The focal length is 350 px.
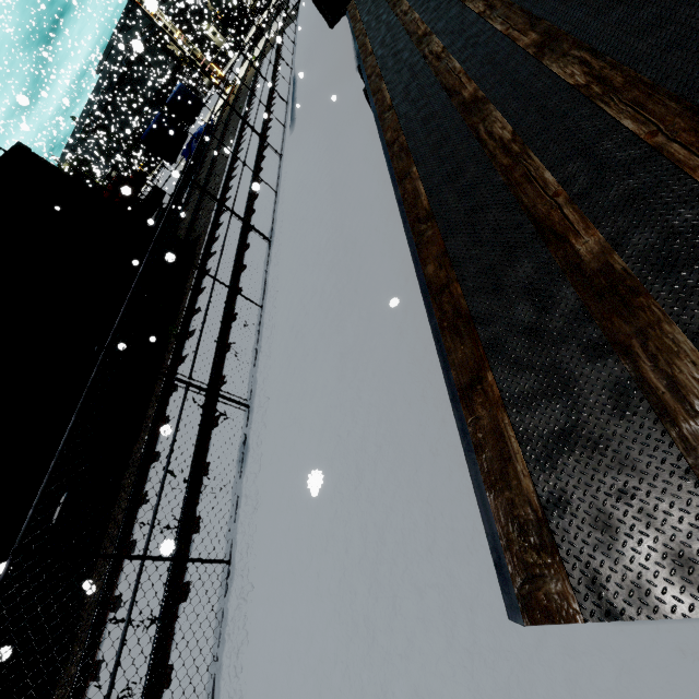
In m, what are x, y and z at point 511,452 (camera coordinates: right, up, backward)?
(0.67, -0.42, -1.43)

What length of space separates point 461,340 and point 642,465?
890 mm

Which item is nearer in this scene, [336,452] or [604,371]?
[604,371]

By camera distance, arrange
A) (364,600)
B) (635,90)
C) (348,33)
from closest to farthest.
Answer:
(635,90)
(364,600)
(348,33)

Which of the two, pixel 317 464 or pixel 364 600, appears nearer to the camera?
pixel 364 600

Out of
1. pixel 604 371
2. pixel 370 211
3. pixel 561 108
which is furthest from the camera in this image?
pixel 370 211

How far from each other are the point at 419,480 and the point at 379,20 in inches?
261

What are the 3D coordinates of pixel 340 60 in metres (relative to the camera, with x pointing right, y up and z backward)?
(-0.32, 9.96, -12.05)

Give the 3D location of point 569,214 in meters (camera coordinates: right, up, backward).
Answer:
(1.09, 0.67, -1.73)

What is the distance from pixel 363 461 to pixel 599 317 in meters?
2.76

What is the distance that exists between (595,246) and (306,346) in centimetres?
414

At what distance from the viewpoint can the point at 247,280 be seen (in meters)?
7.57

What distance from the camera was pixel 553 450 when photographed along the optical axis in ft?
4.44

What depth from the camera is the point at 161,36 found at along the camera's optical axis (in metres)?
53.6

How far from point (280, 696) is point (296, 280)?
5431 mm

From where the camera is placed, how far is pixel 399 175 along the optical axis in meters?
2.97

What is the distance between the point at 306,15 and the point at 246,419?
82.1 feet

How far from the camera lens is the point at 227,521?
175 inches

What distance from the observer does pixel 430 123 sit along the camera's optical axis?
9.90 ft

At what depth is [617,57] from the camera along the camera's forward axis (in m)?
1.97

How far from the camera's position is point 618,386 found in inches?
51.3

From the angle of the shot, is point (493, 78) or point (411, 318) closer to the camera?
point (493, 78)

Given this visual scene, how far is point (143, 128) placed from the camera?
2082 inches
